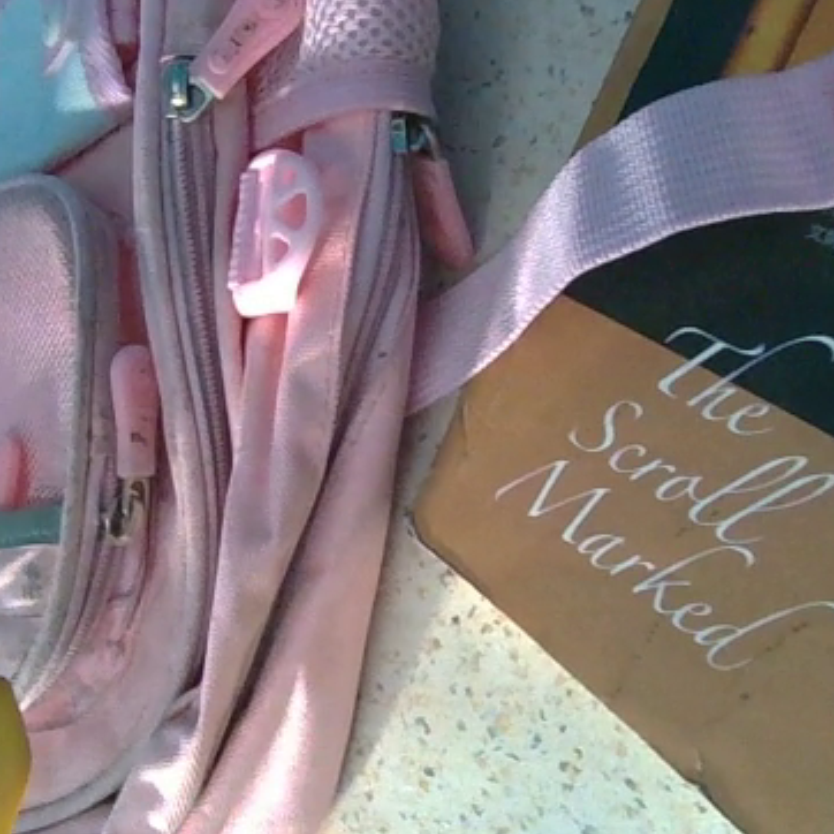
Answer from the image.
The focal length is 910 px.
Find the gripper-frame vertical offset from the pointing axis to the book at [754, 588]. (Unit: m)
0.027 m down
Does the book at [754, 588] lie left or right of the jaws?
Right
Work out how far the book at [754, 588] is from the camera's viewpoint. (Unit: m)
0.154 m
